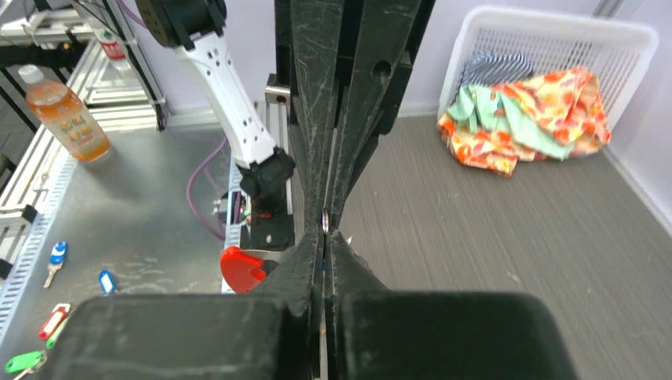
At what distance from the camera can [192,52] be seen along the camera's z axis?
0.44 m

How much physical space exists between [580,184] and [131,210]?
91.8 centimetres

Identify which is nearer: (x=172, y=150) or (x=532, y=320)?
(x=532, y=320)

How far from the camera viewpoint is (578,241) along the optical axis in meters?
0.63

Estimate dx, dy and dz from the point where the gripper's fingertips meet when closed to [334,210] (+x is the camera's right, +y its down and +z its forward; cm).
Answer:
(0.4, -1.1, 0.3)

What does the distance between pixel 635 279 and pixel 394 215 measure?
0.43 m

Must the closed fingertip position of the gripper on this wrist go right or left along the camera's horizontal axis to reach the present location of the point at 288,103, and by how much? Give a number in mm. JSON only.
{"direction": "left", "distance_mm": 23}

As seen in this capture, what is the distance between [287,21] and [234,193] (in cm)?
57.6

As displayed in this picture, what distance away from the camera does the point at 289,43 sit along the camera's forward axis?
0.16m

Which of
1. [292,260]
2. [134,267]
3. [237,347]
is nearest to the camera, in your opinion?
[237,347]

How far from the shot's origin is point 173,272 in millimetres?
595

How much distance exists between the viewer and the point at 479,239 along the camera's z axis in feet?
2.08

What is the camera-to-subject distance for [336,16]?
0.13 meters

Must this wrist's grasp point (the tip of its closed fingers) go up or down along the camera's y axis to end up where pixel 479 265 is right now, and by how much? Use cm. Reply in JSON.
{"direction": "down", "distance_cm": 10.8}

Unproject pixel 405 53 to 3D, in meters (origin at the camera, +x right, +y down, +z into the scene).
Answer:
(0.037, -0.071, 0.171)

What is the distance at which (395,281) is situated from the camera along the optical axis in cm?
58.7

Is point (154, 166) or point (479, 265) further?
point (154, 166)

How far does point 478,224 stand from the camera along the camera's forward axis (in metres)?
0.65

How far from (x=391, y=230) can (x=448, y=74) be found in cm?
37.1

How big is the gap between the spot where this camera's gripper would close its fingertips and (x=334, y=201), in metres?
0.02

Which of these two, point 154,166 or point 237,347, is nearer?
point 237,347

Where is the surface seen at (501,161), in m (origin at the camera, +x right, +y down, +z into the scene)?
(0.354, -0.070, 0.714)

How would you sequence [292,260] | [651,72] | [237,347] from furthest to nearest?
[651,72], [292,260], [237,347]

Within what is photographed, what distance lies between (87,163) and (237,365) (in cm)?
89.2

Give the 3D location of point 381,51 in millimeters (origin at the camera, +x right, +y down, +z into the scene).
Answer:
(20, -58, 137)

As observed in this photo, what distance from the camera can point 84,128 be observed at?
2.245 ft

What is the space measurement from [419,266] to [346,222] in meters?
0.16
